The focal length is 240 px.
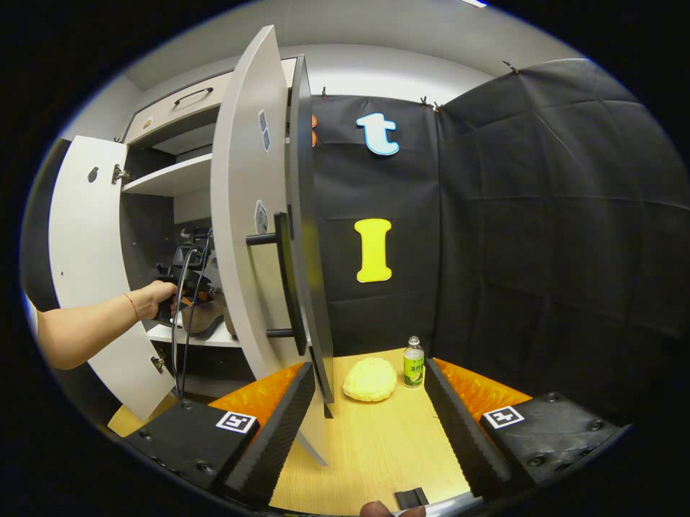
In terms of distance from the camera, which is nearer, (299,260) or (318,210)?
(299,260)

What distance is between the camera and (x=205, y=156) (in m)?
0.38

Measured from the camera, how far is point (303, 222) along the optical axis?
1.390 ft

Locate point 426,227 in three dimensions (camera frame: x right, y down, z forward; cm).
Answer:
(40.5, -18.0, 109.0)

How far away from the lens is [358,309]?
111.5 cm

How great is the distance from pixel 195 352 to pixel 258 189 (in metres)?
0.81

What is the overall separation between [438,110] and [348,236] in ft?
3.18

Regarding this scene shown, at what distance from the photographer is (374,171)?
1017mm

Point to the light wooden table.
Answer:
(370,445)

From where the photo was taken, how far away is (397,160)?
102.1 centimetres

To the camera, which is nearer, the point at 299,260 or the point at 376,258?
the point at 299,260

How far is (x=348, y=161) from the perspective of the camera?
3.266 ft

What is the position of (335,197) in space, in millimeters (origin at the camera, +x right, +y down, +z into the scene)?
(-47, -317, 1016)

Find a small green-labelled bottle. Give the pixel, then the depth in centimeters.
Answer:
[413, 362], 62.2 centimeters

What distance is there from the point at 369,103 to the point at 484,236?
0.97m

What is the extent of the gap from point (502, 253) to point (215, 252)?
0.90 m

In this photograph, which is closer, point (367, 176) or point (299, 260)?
point (299, 260)

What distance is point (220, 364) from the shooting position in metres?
0.61

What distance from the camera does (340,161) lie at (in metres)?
0.99
